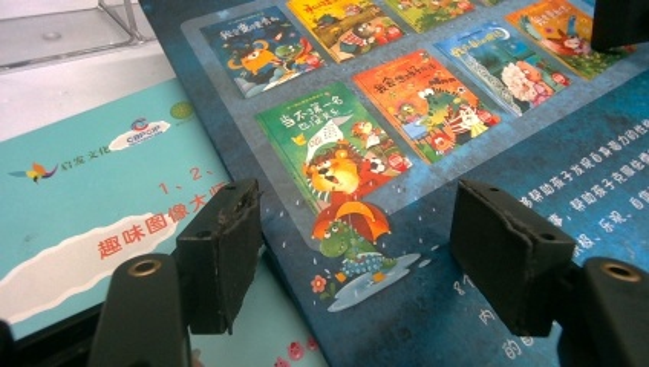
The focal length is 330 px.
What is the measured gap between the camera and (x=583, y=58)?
192 mm

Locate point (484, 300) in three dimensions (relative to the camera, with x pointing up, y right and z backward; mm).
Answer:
(-36, 49, -102)

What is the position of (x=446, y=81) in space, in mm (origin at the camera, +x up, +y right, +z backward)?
(55, 66, -180)

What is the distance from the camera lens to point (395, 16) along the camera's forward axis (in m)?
0.21

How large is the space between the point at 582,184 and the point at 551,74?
0.08 m

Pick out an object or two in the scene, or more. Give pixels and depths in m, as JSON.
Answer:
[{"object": "teal book", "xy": [75, 199], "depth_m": 0.134}, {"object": "blue cover", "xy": [398, 107], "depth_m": 0.171}]

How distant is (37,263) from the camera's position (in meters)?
0.12

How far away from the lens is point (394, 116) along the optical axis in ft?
0.55

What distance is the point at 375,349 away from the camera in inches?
3.82

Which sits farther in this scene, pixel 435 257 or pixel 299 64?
pixel 299 64

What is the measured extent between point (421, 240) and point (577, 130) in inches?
4.25

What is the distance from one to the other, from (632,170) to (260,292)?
0.531 feet

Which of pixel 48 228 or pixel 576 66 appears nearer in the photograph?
pixel 48 228

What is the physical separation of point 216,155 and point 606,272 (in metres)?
0.14

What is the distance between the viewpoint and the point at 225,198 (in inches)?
3.57

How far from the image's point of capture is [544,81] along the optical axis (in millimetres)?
181

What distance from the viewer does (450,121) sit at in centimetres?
16.6

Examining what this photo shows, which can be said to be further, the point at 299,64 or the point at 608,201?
the point at 299,64
